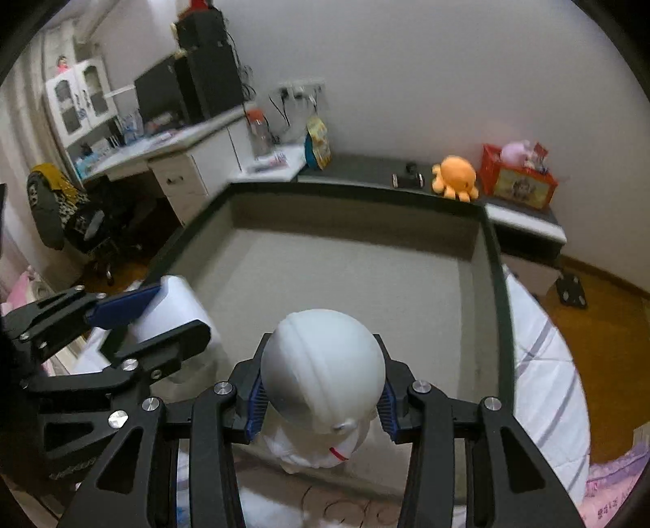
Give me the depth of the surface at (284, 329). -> Around 7.9 centimetres.
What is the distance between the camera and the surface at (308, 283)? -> Around 22.1 centimetres.
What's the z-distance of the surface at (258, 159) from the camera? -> About 111.7 centimetres from the camera.
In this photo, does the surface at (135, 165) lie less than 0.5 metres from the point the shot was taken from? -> No
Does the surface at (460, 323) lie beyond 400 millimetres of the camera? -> No
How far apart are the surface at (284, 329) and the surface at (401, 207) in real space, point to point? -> 19.1 centimetres or so.
